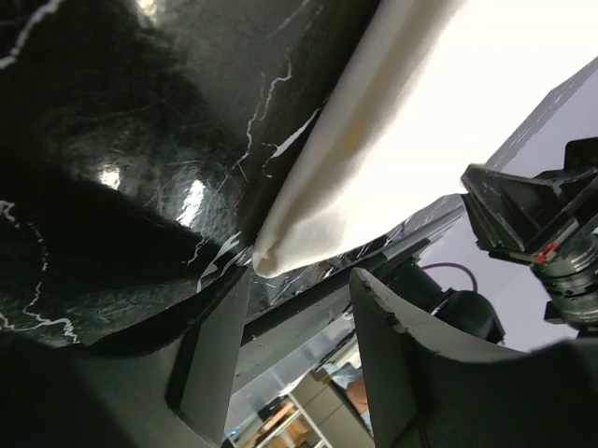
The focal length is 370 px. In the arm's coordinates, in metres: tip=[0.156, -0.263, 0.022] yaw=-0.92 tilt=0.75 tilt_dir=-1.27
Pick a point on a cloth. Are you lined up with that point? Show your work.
Cloth: at (339, 195)
Going straight down, the gripper lands at: (292, 271)
Gap right in the picture ≈ 0.019 m
Gap up in the picture ≈ 0.041 m
Picture right, in the arm's axes = (cos(yaw), sin(yaw)) = (cos(-0.92), sin(-0.92)) = (0.606, -0.796)
Picture up, in the arm's axes = (-sin(yaw), cos(yaw)) = (0.796, 0.606)
Move = gap right × picture right + gap up × picture up = 0.019 × (0.606, -0.796) + 0.041 × (0.796, 0.606) = (0.044, 0.010) m
Target = tip + move = (0.156, -0.263) + (0.044, 0.010) = (0.200, -0.253) m
Distance to move = √(0.044² + 0.010²) = 0.045 m
Lined up (within 0.02 m)? 0.045 ≥ 0.02, so no
